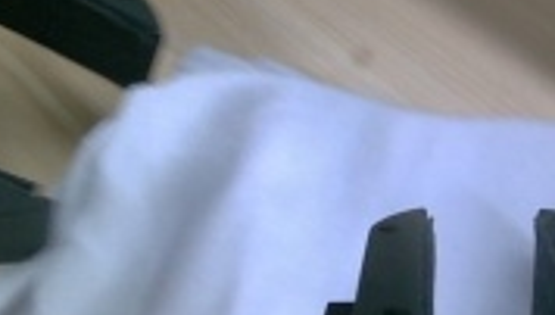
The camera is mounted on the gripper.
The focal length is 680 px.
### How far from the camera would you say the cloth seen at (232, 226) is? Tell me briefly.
It's about 119 mm away.

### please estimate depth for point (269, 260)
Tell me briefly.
Estimated at 117 mm.

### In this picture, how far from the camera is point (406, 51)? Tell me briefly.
It's 175 mm away.

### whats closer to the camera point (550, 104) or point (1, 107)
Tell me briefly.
Going with point (550, 104).

